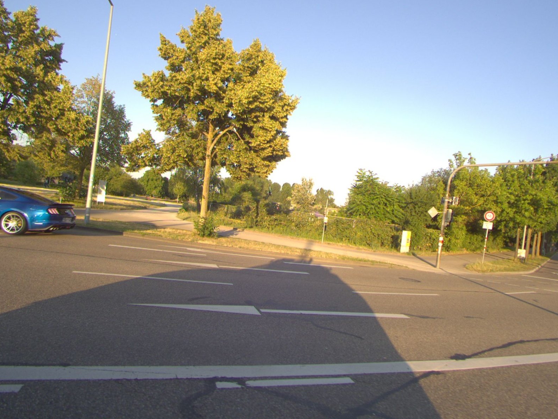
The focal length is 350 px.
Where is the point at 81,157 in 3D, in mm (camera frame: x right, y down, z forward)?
(-13027, -3300, 23624)

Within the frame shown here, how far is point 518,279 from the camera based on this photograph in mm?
17651

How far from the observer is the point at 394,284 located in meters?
10.8

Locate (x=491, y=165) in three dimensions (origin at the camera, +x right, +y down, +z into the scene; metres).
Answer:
(10.55, -2.11, 16.93)

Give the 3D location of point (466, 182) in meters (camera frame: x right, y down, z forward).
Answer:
(16.27, -2.24, 29.62)

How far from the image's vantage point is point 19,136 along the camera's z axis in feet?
60.4

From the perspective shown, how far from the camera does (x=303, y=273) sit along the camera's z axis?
415 inches

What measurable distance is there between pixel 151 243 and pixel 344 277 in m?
7.13

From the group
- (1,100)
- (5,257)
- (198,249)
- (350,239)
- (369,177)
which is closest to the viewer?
(5,257)

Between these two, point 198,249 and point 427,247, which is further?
point 427,247

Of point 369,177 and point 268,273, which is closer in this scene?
point 268,273

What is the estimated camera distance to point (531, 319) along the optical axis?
309 inches

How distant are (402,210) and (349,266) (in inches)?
602

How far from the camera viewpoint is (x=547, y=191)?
86.5 feet

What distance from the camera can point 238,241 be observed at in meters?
17.8

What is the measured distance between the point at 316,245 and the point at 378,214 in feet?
29.0

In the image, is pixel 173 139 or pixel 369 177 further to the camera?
pixel 369 177

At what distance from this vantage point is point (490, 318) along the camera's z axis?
7.45 meters

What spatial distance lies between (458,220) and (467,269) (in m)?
9.81

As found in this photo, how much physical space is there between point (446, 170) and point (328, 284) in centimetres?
2904

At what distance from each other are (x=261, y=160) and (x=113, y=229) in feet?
23.0

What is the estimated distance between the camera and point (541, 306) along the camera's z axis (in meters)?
10.0

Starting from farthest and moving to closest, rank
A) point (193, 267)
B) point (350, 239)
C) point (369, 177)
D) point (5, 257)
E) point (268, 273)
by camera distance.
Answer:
point (369, 177)
point (350, 239)
point (268, 273)
point (193, 267)
point (5, 257)
